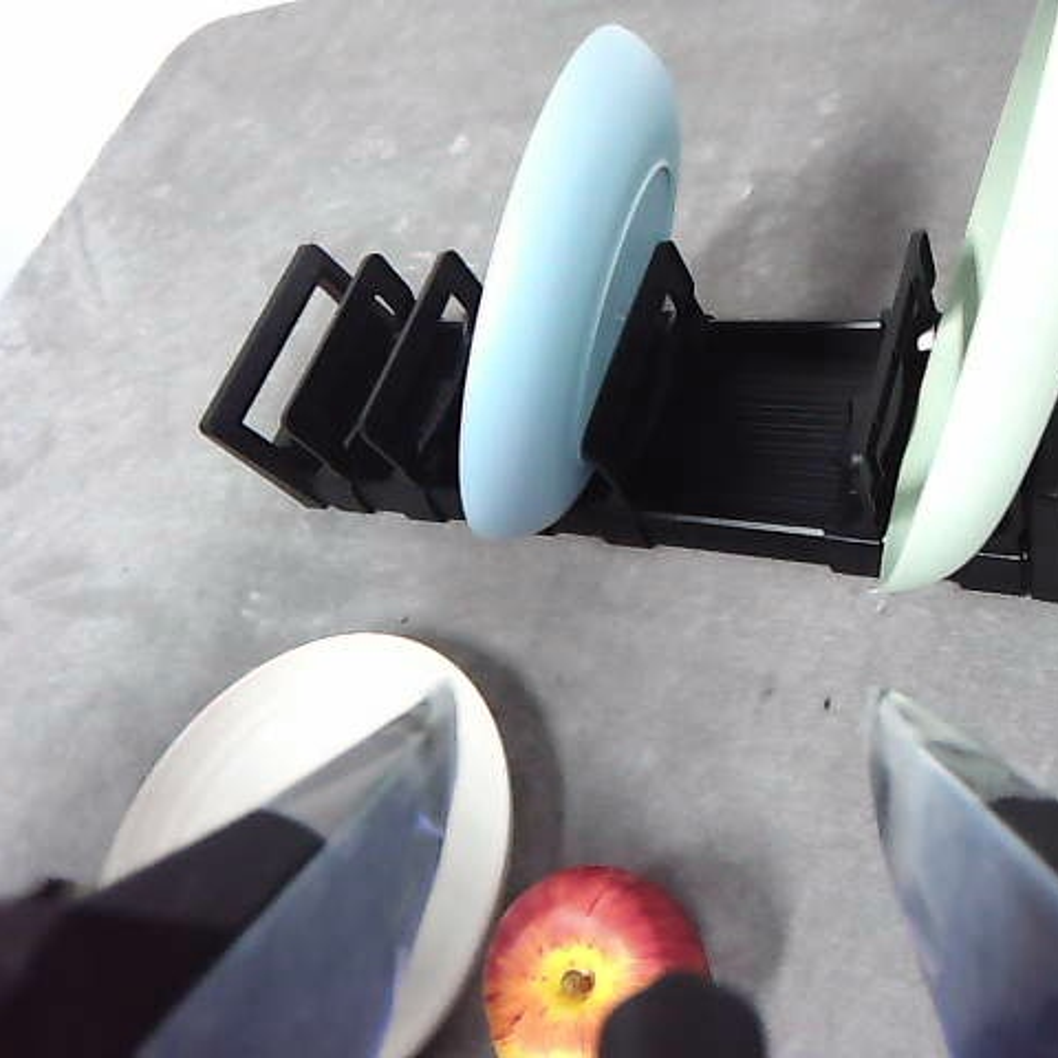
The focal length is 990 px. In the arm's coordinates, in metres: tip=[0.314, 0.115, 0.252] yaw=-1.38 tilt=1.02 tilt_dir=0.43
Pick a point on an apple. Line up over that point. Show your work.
Apple: at (591, 935)
Going straight down, the gripper lands at: (926, 1010)
Error right in the image: about -0.093 m
Error up in the image: about 0.017 m
Image right, in the arm's axes = (cos(yaw), sin(yaw)) = (cos(-1.38), sin(-1.38)) = (0.190, -0.982)
Image up, in the arm's axes = (-sin(yaw), cos(yaw)) = (0.982, 0.190)
Move = error right * image right + error up * image up = -0.093 * (0.190, -0.982) + 0.017 * (0.982, 0.190) = (-0.001, 0.095) m
Goal = tip + move = (0.314, 0.115) + (-0.001, 0.095) = (0.313, 0.210) m
Length of the move = sqrt((-0.001)^2 + 0.095^2) = 0.095 m
Lined up to begin with (within 0.02 m)? 0.095 >= 0.02, so no
